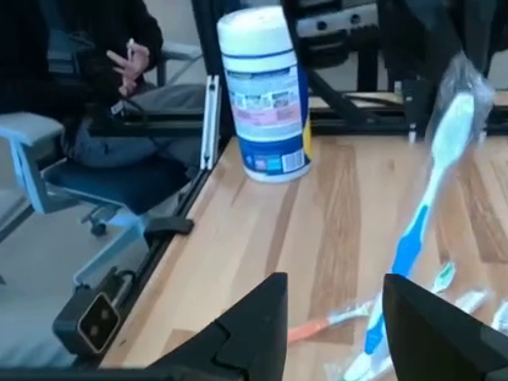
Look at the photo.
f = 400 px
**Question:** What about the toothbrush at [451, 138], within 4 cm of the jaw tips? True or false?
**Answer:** False

